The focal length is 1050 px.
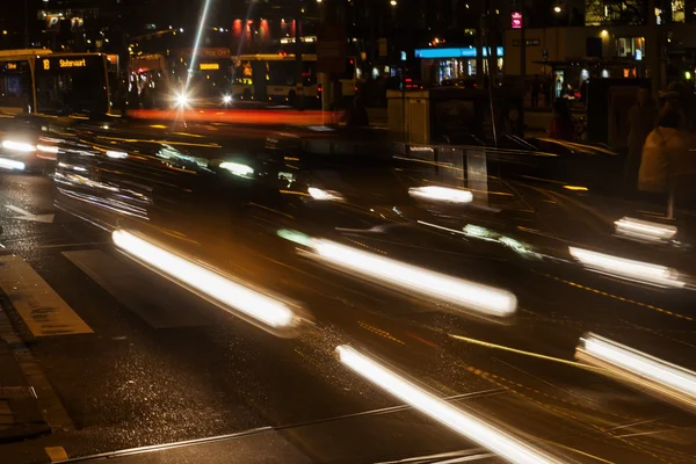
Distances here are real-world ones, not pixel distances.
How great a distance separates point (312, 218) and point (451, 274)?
5.33m

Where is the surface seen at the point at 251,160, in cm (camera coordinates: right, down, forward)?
(-222, -163, 2400)

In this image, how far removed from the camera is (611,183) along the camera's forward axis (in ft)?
61.2

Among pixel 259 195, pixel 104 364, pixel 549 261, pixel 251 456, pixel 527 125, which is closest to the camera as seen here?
pixel 251 456

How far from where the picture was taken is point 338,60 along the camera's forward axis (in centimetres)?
2472

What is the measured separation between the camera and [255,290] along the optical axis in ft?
35.6

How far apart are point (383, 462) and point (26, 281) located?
23.4 ft

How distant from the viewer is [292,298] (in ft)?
34.6

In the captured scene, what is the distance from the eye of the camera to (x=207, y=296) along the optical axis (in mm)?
10820

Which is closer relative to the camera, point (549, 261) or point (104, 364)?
point (104, 364)

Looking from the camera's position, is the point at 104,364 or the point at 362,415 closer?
the point at 362,415

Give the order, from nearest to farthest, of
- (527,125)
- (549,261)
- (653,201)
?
(549,261), (653,201), (527,125)

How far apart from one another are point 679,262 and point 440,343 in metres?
4.64

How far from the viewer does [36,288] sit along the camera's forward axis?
11.4 metres

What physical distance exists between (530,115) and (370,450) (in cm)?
3401

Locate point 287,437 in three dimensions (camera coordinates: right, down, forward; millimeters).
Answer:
(-370, 1253, 6375)

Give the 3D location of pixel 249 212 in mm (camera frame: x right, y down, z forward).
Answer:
(-1646, -321, 17594)

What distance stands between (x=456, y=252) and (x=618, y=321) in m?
4.05

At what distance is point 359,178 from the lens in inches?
859

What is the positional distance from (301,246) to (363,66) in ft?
176

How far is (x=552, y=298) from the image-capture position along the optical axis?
10.4 m

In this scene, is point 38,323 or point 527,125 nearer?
point 38,323

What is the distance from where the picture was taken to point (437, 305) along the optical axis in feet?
33.5
